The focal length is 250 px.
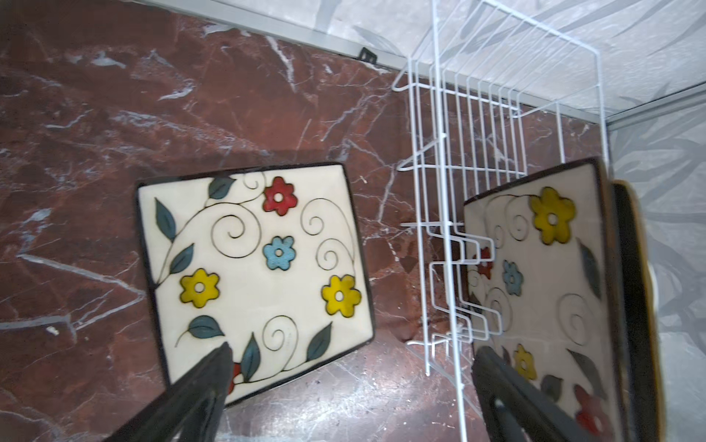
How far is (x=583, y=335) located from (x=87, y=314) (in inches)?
15.89

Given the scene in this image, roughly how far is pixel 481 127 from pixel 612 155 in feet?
1.812

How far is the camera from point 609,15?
0.358 meters

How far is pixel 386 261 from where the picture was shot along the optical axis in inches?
13.38

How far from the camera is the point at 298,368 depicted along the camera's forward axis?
265 millimetres

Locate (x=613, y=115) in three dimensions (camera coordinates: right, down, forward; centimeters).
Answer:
(70.1, -26.1, 66.1)

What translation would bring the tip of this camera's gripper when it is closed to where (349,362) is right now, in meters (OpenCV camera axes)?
(-0.002, 0.114, 0.214)

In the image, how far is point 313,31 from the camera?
337 millimetres

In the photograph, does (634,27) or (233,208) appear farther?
(634,27)

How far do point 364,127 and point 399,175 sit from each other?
8.0 centimetres

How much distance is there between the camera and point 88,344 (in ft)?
0.703

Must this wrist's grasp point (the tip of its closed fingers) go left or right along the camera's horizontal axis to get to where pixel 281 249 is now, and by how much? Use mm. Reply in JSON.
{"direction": "left", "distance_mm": 78}

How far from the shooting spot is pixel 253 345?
256 millimetres

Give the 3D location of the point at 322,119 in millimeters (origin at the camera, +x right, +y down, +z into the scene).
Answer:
(-38, -121, 319)

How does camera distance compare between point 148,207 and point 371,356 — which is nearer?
point 148,207

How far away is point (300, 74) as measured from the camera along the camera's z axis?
31.2 cm

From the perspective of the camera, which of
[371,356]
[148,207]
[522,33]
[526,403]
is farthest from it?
[522,33]

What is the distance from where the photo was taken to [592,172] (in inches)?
6.48

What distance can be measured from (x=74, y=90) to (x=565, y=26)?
2.012ft

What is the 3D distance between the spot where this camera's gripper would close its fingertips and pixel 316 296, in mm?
200

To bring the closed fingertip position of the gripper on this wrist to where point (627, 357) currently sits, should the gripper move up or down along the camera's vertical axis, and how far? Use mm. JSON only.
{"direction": "down", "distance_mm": 27}

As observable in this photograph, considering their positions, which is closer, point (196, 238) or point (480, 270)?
point (196, 238)

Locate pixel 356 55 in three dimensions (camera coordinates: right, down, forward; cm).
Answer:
(0.6, -22.7, 36.5)

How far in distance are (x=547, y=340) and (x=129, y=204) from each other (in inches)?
15.85

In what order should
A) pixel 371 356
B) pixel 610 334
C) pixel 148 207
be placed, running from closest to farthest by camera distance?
pixel 610 334 → pixel 148 207 → pixel 371 356

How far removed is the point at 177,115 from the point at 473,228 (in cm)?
37.7

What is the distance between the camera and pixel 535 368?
0.776 feet
